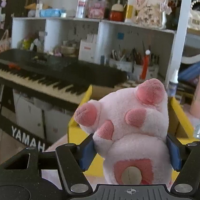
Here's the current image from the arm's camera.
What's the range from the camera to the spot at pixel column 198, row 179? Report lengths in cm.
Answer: ~6 centimeters.
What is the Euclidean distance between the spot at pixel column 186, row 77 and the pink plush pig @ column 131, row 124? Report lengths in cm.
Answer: ~78 centimeters.
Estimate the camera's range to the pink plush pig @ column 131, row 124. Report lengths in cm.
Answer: ~12 centimeters.
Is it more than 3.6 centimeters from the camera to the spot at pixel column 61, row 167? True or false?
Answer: True.
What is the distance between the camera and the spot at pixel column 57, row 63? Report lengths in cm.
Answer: ~94 centimeters.
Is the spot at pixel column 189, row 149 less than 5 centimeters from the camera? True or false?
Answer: False.
